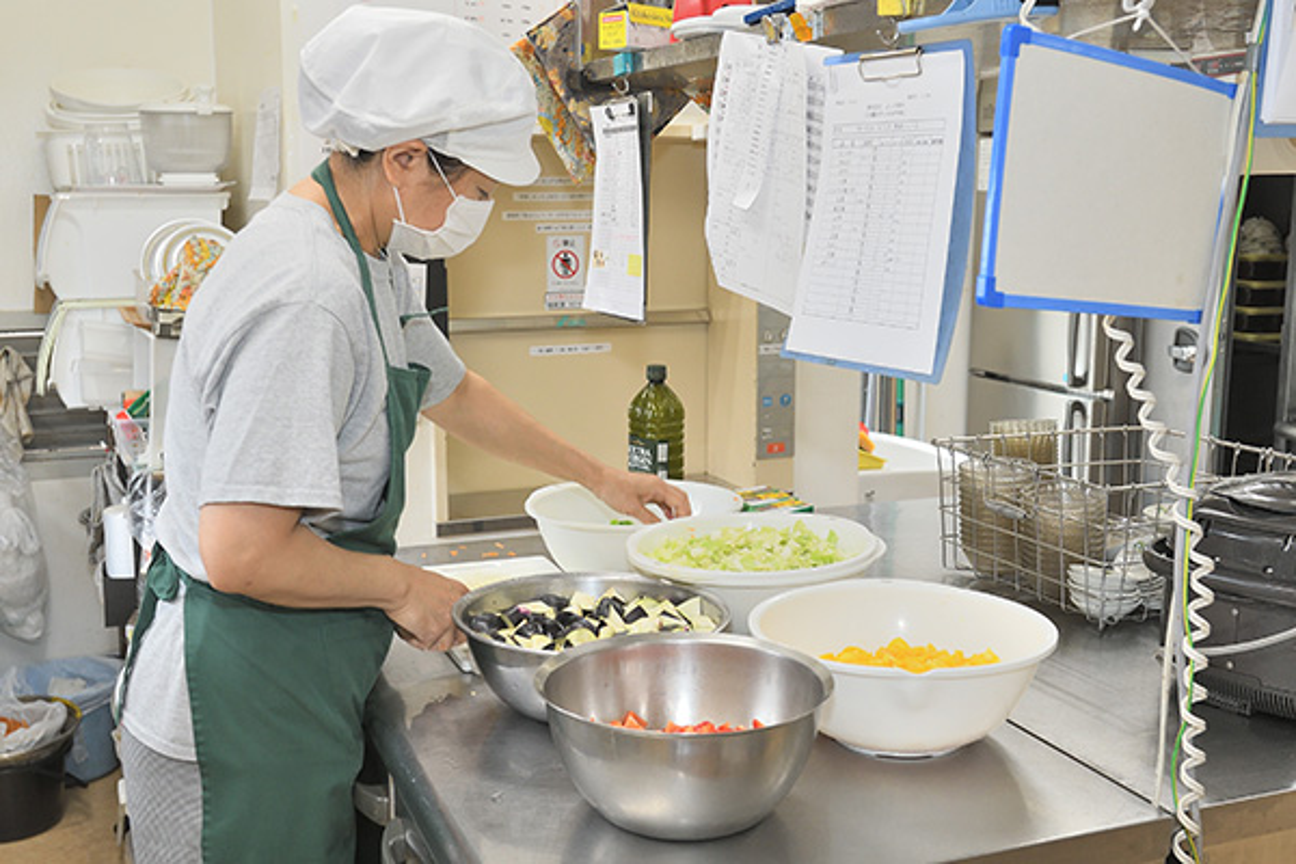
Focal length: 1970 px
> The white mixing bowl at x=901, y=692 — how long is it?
0.28 meters
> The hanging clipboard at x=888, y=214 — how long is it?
0.33 meters
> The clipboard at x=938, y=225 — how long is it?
0.33 meters
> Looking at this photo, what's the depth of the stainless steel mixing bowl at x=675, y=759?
1.64 meters
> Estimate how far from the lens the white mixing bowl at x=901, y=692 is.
1.76 meters
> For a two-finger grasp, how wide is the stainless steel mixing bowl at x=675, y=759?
0.23 meters
